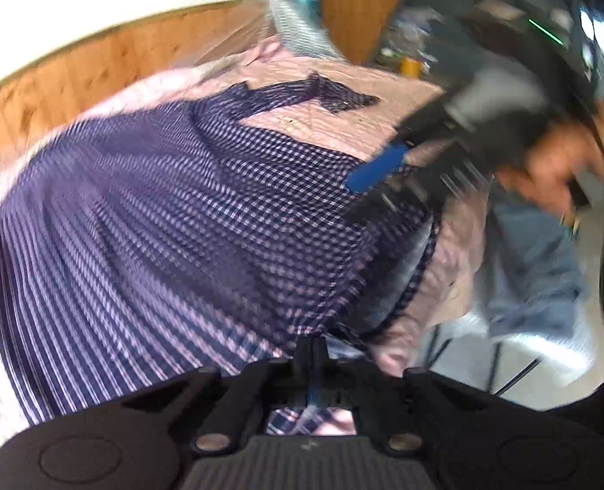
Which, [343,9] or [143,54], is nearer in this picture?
[143,54]

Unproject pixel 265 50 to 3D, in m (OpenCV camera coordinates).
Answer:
(-0.119, -0.616, 0.881)

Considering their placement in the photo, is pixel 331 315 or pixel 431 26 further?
pixel 431 26

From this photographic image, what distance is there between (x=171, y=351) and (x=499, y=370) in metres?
1.38

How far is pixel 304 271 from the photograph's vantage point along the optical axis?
26.6 centimetres

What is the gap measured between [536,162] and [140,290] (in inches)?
12.59

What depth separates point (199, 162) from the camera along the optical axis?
392 mm

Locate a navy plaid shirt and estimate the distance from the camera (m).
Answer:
[178,216], 0.319 m

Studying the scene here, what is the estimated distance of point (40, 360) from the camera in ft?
0.65

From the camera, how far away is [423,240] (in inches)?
11.16

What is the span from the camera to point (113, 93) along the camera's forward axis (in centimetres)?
62.4

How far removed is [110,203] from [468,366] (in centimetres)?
137.2

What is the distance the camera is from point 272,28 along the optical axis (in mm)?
896

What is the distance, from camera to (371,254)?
0.871 feet

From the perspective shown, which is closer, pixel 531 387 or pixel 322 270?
pixel 322 270

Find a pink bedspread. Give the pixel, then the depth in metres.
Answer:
(317, 121), 0.510 metres

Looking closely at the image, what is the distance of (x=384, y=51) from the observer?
1530 mm

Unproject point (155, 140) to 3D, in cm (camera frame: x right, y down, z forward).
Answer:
(-22.7, -16.5, 44.8)

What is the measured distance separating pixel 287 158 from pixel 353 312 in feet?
0.77

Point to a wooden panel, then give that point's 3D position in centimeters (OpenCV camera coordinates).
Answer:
[91,77], at (-48.5, -39.8, 55.7)
